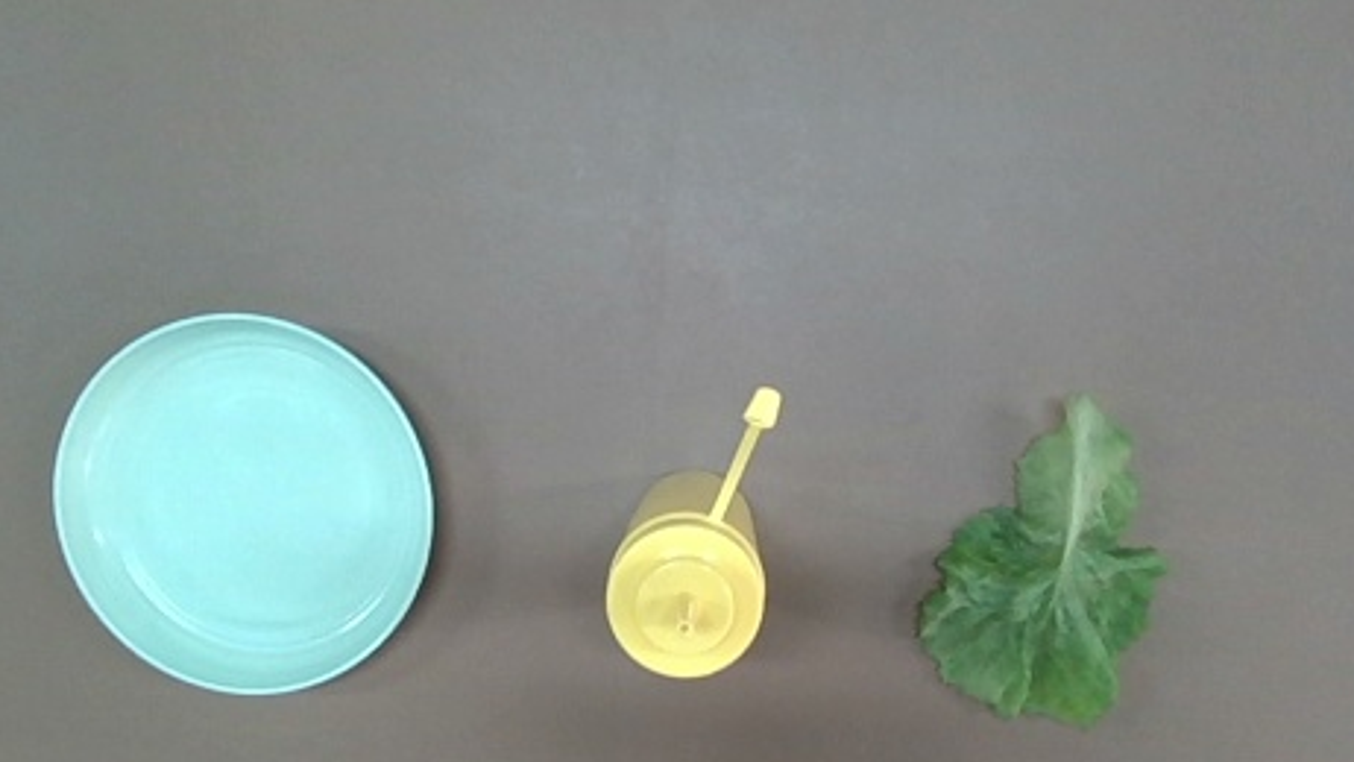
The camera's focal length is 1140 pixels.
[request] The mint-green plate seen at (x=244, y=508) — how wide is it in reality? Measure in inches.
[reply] 7.7 inches, roughly.
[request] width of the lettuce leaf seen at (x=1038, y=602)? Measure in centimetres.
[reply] Looks like 13.2 centimetres.
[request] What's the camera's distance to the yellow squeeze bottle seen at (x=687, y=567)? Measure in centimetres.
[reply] Estimated at 43.1 centimetres.
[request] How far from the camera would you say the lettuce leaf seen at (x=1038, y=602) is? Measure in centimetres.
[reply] The depth is 58.3 centimetres.
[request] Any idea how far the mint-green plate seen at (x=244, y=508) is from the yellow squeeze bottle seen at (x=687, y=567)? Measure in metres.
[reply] The distance is about 0.292 metres.
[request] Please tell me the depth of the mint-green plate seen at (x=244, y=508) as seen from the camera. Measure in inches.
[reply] Somewhere near 23.6 inches.
